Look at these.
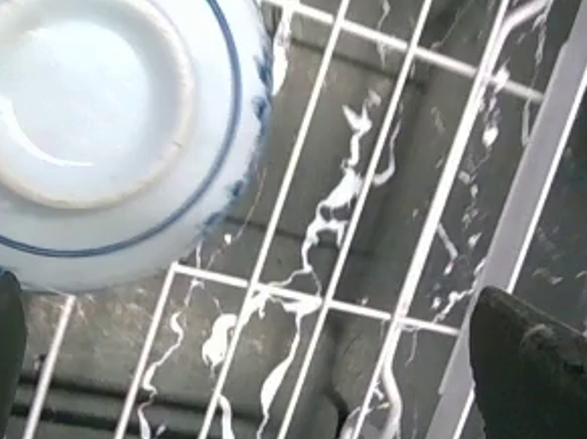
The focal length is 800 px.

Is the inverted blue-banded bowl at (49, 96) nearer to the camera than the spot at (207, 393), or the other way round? The inverted blue-banded bowl at (49, 96), I think.
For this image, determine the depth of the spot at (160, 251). 19.0 centimeters, roughly.
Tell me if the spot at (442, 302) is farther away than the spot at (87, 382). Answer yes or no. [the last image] Yes
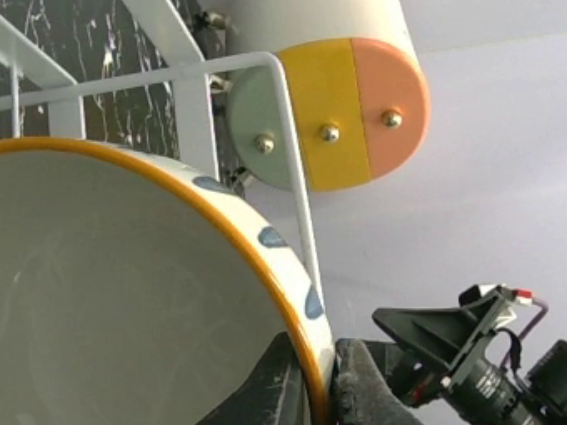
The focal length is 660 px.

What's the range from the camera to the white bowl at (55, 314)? Close to 16.6 centimeters.
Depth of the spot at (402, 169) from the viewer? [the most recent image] 96.6 centimeters.
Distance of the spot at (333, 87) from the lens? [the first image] 28.8 centimeters, roughly.
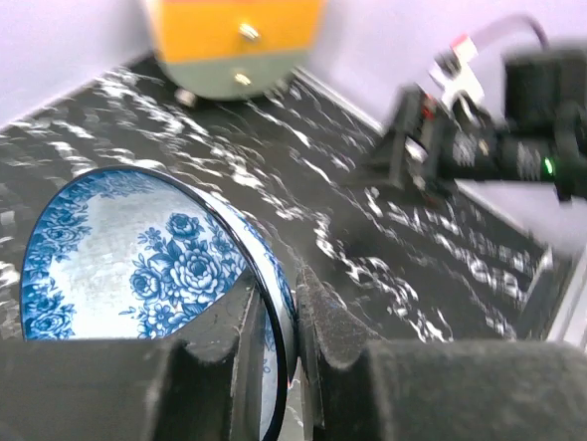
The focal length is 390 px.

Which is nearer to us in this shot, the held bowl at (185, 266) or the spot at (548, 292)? It's the held bowl at (185, 266).
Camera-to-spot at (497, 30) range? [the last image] It's about 50.7 centimeters away.
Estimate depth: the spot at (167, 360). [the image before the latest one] Estimated at 16.4 centimeters.
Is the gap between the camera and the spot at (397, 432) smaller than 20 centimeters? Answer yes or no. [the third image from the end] No
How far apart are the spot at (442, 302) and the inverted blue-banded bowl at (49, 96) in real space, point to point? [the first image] That's roughly 20.3 centimeters.
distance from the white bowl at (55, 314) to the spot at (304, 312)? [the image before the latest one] It's about 7.4 centimeters.
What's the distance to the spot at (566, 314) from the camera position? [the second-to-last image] Maybe 87.2 centimeters.
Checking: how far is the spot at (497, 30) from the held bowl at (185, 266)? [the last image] Best guess: 53.5 centimeters.
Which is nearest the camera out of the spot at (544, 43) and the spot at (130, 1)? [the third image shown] The spot at (544, 43) is closer to the camera.
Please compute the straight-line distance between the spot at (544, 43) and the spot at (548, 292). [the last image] 32.8 centimeters
